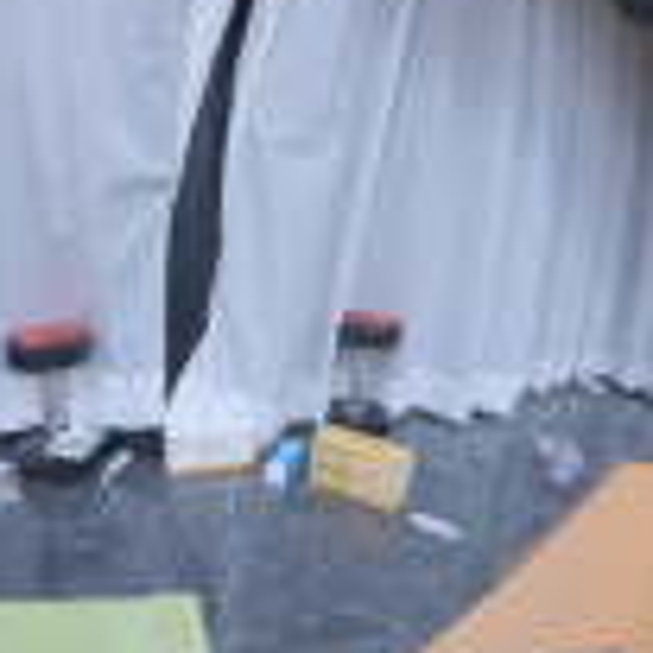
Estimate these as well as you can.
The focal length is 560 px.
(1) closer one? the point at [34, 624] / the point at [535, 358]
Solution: point at [34, 624]
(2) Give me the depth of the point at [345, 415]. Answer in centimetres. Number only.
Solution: 122.5
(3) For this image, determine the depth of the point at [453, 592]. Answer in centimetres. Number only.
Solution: 70.9
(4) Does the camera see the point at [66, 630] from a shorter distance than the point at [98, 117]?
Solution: yep
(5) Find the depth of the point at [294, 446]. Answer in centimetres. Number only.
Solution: 103.7
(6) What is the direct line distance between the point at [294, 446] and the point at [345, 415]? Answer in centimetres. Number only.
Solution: 21.6
